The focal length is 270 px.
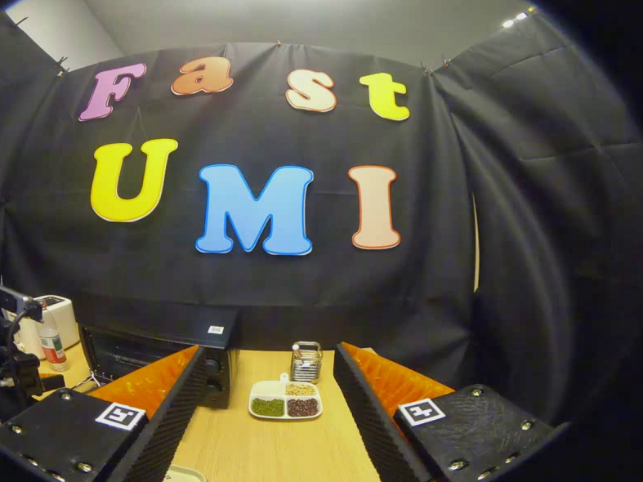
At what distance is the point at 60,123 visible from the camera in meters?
0.526

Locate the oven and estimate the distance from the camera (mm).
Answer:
(165, 348), 387 mm

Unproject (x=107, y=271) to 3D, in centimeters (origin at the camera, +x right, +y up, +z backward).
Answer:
(-67.6, -11.7, -62.9)

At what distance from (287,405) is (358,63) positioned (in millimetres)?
1303

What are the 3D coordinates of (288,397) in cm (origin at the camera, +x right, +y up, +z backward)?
(-5.3, -38.8, -47.7)

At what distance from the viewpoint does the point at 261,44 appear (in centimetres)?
76.2

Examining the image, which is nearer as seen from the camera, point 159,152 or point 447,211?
point 159,152

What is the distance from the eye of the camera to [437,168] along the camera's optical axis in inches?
33.64

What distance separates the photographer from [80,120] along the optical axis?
0.566 metres

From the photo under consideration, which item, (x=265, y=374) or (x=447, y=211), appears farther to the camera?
(x=447, y=211)

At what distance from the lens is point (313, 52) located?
80.6 cm

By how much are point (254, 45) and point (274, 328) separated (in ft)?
3.969

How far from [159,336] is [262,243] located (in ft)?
1.352

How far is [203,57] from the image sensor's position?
2.328 ft

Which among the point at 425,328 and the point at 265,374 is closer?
the point at 265,374

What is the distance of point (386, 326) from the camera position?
2.648ft

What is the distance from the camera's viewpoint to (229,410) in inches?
16.19

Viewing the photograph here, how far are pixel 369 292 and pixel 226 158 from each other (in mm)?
635
